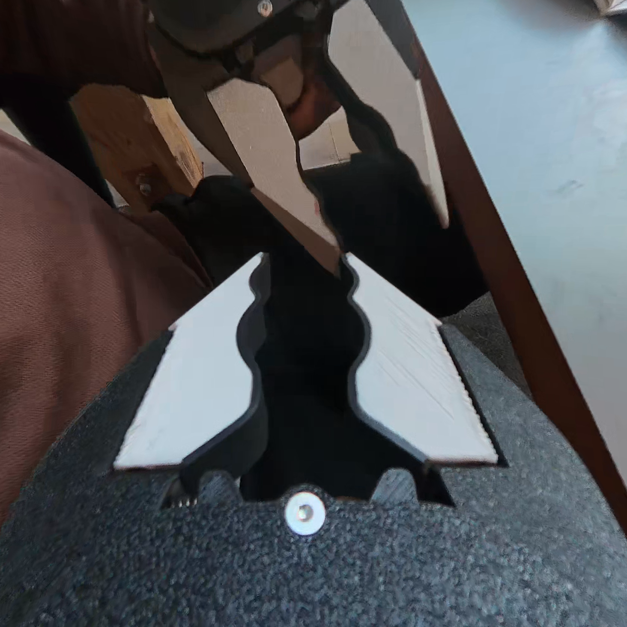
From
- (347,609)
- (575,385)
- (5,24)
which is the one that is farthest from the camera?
(5,24)

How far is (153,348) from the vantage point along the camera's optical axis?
0.287 feet

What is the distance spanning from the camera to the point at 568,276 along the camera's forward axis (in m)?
0.142

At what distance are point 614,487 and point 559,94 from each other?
0.180m

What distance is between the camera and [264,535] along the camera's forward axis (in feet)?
0.168

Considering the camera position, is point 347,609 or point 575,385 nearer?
point 347,609

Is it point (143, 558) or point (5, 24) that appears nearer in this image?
point (143, 558)

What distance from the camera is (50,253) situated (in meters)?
0.152

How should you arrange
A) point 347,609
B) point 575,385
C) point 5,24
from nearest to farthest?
point 347,609 < point 575,385 < point 5,24

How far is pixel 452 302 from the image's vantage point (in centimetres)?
25.5

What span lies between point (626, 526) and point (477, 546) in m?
0.110

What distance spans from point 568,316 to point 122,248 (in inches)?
8.59

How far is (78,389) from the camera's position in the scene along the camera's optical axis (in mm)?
142

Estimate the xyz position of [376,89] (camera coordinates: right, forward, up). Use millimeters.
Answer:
(26, 137, 94)

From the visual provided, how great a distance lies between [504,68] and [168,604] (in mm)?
249

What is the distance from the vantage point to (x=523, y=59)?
0.182 meters

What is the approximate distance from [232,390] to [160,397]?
1.5 cm

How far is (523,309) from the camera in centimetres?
14.9

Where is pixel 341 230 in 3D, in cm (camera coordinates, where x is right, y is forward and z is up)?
(2.1, 27.1, 6.8)

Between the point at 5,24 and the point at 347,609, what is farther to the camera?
the point at 5,24

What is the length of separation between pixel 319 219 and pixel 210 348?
8.3 centimetres

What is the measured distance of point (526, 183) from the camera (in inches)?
6.18

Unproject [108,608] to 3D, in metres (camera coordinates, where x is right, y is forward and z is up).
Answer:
(-0.025, 0.044, -0.036)
